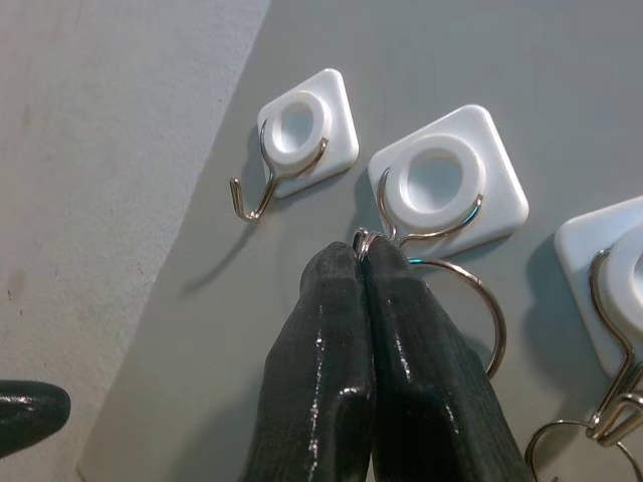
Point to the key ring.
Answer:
[482,301]

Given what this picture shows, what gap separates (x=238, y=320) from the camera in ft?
0.56

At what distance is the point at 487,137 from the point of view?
115 millimetres

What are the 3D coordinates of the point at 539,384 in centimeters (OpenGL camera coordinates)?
(5.8, -3.9, -10.6)

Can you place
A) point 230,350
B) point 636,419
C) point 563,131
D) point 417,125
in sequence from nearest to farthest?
1. point 636,419
2. point 563,131
3. point 417,125
4. point 230,350

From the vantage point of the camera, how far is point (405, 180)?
12.5cm

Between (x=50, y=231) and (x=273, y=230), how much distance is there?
208 millimetres

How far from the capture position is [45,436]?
126 millimetres

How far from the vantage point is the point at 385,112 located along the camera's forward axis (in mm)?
143

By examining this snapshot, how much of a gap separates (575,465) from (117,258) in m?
0.23

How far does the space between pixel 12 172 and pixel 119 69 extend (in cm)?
15.6

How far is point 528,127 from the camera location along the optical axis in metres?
0.12

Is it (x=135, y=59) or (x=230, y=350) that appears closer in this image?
(x=230, y=350)

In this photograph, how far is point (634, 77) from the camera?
0.348ft

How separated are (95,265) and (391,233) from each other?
19.8 cm

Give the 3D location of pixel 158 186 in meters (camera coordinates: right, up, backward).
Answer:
(-0.090, 0.028, -0.223)

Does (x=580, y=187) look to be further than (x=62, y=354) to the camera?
No

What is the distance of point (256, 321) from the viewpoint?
165 millimetres
